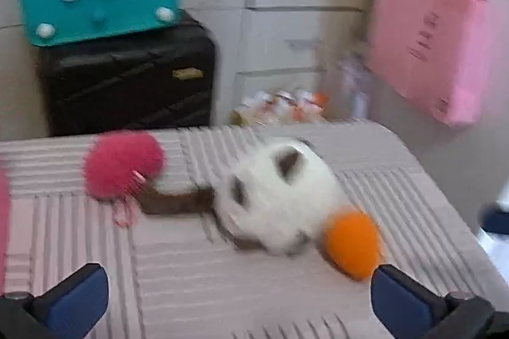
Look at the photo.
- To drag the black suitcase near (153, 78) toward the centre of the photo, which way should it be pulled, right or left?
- Right
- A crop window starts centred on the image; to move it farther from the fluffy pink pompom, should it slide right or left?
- Right
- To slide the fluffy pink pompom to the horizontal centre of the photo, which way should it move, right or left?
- Right
